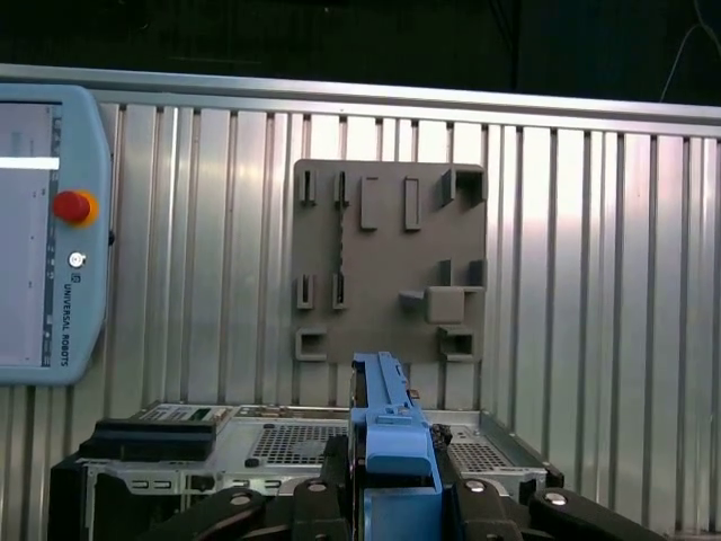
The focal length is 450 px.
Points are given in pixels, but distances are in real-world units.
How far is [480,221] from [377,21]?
3.506ft

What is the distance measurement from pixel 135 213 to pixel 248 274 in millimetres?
136

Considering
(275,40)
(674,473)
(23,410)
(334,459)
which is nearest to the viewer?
(334,459)

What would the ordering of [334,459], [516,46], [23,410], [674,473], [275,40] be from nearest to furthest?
[334,459]
[23,410]
[674,473]
[516,46]
[275,40]

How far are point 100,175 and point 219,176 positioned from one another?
11.2 cm

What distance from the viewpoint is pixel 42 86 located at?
432 millimetres

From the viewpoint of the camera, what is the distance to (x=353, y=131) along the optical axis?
1.599 ft

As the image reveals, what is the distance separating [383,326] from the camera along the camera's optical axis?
1.573 ft

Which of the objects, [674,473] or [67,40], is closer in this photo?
[674,473]

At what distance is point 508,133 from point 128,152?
0.415 m

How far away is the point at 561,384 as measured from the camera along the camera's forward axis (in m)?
0.497

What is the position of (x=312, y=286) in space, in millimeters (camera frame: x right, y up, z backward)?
(-47, -10, -455)

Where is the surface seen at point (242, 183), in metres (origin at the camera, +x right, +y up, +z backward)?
(-0.125, 0.101, -0.480)

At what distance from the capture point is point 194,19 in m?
1.277

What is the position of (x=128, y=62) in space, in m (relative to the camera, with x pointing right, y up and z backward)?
(-0.661, 0.616, -1.269)

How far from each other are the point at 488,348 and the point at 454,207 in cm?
16.0

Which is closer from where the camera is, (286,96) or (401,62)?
(286,96)

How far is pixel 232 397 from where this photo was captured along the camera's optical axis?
473 mm

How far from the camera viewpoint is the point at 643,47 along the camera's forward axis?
135.5cm

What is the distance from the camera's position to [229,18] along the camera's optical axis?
128.2 cm

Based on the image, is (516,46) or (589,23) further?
(589,23)

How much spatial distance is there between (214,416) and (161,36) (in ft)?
4.141

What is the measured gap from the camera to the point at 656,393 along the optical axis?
503 millimetres
